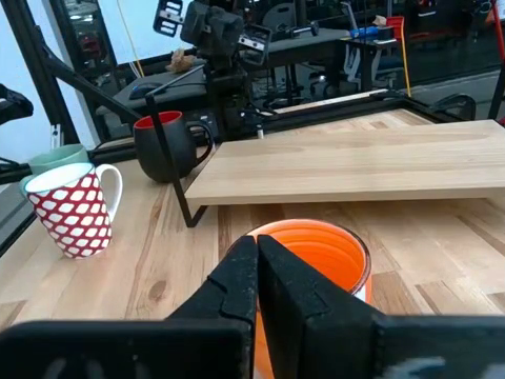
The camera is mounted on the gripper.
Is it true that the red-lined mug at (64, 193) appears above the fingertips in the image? yes
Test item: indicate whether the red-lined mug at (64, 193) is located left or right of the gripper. left
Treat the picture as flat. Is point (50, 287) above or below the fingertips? below
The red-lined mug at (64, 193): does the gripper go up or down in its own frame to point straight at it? down
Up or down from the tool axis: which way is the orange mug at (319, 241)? down
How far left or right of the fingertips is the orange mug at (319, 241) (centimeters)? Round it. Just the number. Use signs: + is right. +5
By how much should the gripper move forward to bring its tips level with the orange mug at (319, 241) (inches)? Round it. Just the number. 4
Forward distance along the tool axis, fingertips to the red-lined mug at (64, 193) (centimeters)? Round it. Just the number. 27
